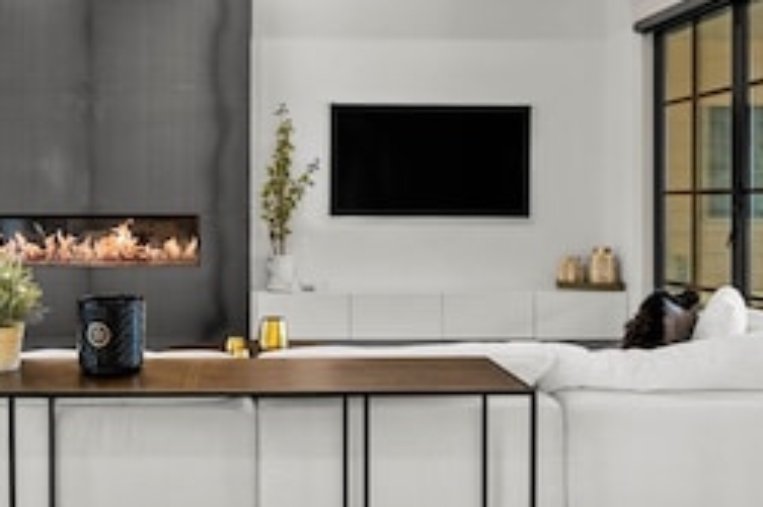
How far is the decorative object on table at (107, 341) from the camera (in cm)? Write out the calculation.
Edges: (112, 294), (112, 378)
True span ≈ 22.2 cm
Span in the image = 378 - 294 = 84 px
Focal length ≈ 1030 px
Depth = focal length * true span / span in the image = 1030 * 22.2 / 84 = 272.2 cm
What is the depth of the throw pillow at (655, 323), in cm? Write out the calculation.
Edges: (626, 322), (696, 322)
True span ≈ 26.8 cm
Span in the image = 696 - 626 = 70 px
Depth = focal length * true span / span in the image = 1030 * 26.8 / 70 = 394.3 cm
